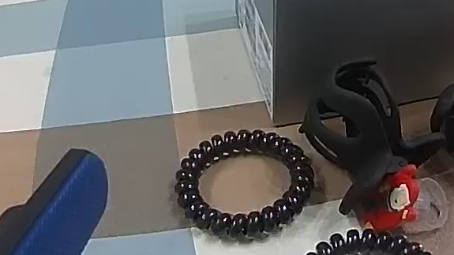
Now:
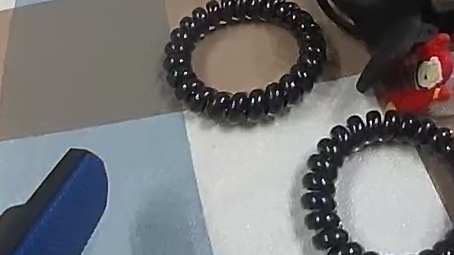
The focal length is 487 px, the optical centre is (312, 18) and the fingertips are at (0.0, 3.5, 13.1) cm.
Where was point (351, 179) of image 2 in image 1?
out of view
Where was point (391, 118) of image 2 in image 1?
[368, 235]
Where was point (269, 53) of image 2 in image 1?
[265, 180]
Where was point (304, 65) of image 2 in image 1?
[294, 192]
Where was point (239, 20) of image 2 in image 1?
[239, 152]
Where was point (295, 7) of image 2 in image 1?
[288, 142]
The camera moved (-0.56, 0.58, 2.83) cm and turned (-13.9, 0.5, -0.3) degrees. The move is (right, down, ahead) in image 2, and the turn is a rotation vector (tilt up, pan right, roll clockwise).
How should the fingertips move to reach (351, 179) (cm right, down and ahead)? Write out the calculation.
Match in image 1: out of view, so can't triangulate
Estimated depth: about 13.0 cm
Right of the camera: about 1.1 cm
Down from the camera: about 4.5 cm
From the fingertips = (right, down, depth) - fingertips = (1.1, 4.5, 13.0) - (0.0, 3.5, 13.1) = (1.1, 1.0, -0.1) cm
Is that point where the fingertips would close? yes
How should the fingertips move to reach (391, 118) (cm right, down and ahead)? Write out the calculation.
Match in image 1: (368, 235)
Lens distortion: too large to triangulate
Estimated depth: about 13.7 cm
Right of the camera = (x - centre x) * depth / focal length = (391 - 312) * 13.7 / 487 = 2.2 cm
Down from the camera = (y - centre y) * depth / focal length = (118 - 18) * 13.7 / 487 = 2.8 cm
From the fingertips = (right, down, depth) - fingertips = (2.2, 2.8, 13.7) - (0.0, 3.5, 13.1) = (2.2, -0.7, 0.6) cm
Is that point where the fingertips would close? maybe
